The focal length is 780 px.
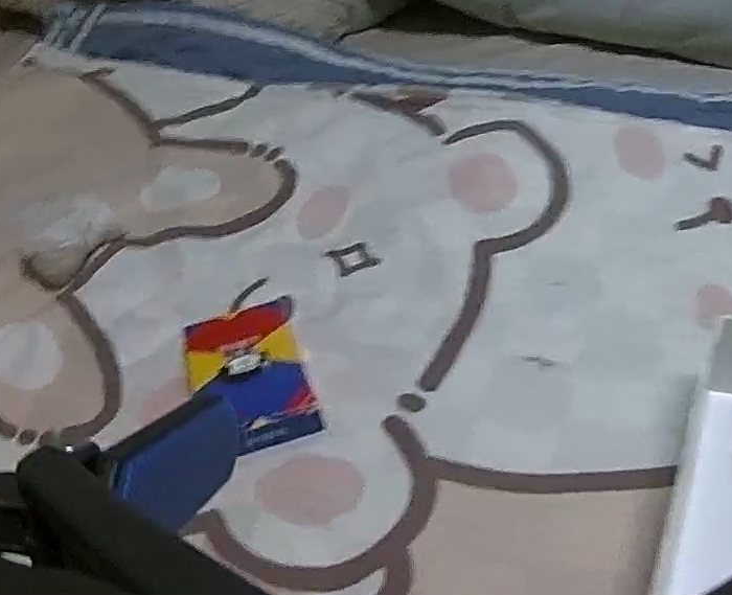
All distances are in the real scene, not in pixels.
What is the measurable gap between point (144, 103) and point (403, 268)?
0.293m

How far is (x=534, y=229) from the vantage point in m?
0.450

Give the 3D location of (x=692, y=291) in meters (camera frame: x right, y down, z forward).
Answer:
(0.179, -0.001, 0.402)

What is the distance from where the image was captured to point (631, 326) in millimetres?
393

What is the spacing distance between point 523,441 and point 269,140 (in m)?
0.307

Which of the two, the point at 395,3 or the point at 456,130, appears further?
the point at 395,3

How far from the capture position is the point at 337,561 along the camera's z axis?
322 millimetres

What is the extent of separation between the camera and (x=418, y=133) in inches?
20.65

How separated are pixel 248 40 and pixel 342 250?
0.263 meters

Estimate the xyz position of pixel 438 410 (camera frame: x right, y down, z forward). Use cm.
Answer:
(3.4, 5.5, 37.6)

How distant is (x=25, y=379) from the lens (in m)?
0.425

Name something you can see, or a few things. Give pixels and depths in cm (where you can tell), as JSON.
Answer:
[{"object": "card box", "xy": [251, 371], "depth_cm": 39.6}, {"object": "white tray", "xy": [699, 486]}]

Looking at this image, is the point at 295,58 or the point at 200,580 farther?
the point at 295,58

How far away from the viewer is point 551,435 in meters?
0.354

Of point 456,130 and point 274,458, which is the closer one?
point 274,458

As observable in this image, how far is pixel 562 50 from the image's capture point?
648 millimetres

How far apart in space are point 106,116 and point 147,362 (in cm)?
26.6

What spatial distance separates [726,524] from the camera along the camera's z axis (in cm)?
30.0
